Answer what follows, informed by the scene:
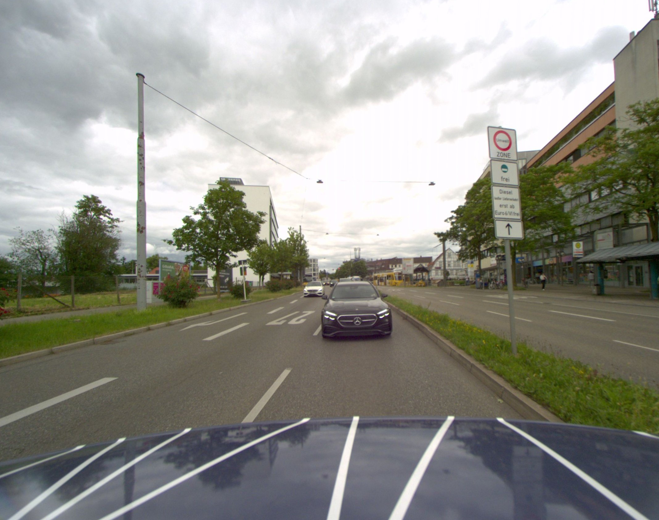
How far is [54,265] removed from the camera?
38.7 m

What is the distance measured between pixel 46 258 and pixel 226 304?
34.9m

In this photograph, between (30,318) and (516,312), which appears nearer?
(516,312)

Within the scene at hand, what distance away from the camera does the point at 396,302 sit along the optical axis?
15377 mm

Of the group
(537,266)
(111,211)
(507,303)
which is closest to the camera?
(507,303)

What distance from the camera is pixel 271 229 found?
70.5 metres

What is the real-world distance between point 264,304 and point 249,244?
4608 millimetres

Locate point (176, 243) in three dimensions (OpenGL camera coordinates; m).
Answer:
(-10.46, 1.09, -20.76)

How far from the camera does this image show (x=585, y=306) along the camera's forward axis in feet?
48.9

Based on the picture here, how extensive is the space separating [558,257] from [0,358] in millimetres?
41093

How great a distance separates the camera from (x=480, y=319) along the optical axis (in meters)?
11.0

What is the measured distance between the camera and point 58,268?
42.0m

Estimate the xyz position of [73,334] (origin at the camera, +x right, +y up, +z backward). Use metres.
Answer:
(-7.31, -2.20, -8.79)

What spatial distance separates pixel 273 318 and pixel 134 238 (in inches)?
287

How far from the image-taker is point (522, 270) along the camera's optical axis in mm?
45721

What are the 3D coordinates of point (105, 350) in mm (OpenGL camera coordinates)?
(-5945, -2464, -8067)

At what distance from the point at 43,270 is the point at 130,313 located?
118 ft

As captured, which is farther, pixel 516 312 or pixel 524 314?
pixel 516 312

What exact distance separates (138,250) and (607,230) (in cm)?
3637

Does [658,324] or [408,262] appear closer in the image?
[658,324]

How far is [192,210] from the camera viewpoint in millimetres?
19929

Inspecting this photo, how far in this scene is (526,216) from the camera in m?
24.6

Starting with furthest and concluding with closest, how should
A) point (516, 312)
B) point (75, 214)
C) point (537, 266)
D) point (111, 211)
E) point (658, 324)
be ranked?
point (111, 211), point (75, 214), point (537, 266), point (516, 312), point (658, 324)
